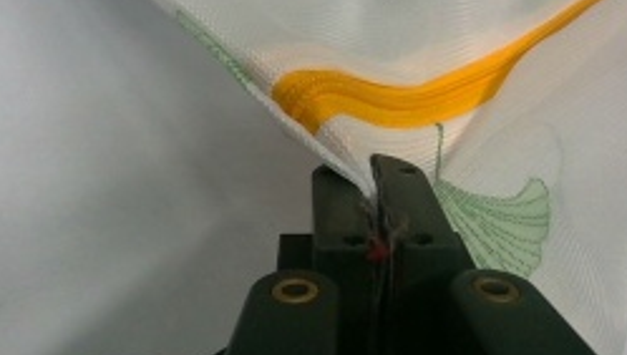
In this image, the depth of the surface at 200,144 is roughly 6 in.
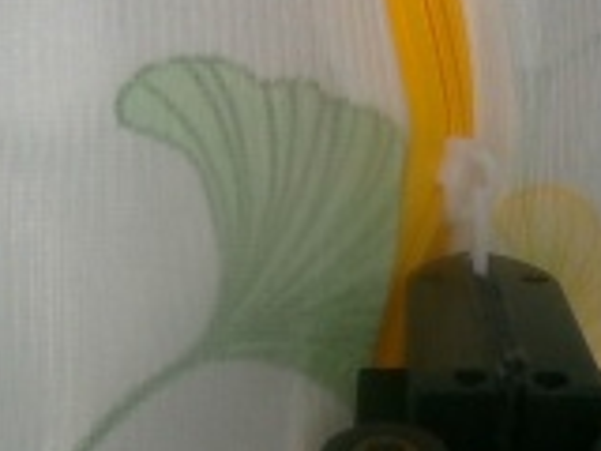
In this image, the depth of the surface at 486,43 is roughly 4 in.
